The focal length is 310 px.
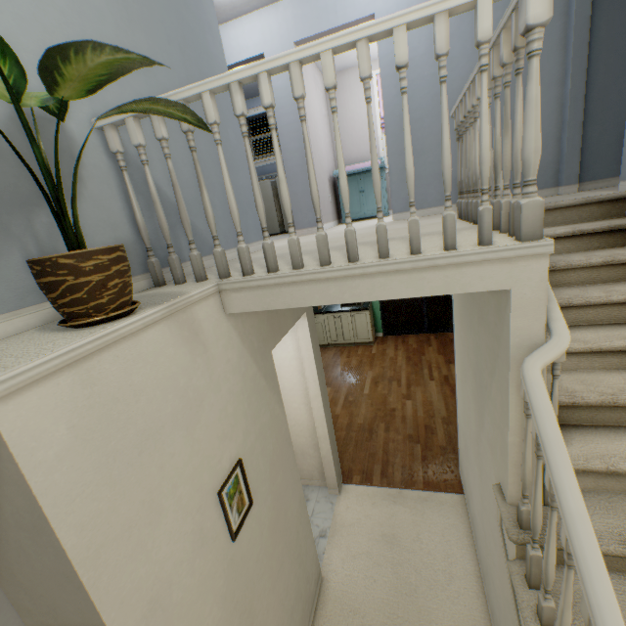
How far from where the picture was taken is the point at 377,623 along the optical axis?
2295 mm

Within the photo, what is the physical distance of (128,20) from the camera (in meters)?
1.70

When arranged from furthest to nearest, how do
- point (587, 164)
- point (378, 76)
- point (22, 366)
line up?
1. point (378, 76)
2. point (587, 164)
3. point (22, 366)

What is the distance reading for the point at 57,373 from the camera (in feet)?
2.69

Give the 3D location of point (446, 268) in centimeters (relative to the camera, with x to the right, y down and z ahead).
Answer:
(53, -18, 124)

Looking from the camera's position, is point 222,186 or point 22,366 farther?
point 222,186

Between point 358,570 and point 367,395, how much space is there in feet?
8.62

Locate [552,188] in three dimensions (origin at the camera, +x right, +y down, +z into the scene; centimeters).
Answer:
(256, -133, 335)

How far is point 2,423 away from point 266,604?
1.79m

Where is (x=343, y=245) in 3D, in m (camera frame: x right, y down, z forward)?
(0.20, -0.44, 2.07)

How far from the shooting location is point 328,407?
324 cm

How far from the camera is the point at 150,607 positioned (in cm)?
103

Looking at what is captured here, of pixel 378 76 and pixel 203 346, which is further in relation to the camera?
pixel 378 76

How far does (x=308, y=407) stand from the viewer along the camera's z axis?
3.24m

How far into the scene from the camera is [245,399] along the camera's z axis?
1.70m

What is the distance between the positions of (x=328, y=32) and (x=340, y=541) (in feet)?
17.2

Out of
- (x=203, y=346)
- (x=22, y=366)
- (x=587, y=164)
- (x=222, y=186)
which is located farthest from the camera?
(x=587, y=164)

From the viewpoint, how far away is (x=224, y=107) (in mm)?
2582

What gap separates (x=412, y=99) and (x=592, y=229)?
90.5 inches

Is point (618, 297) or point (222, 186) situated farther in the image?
point (222, 186)

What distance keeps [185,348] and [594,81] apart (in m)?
4.34

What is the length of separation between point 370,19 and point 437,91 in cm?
106

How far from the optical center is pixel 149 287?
169 cm
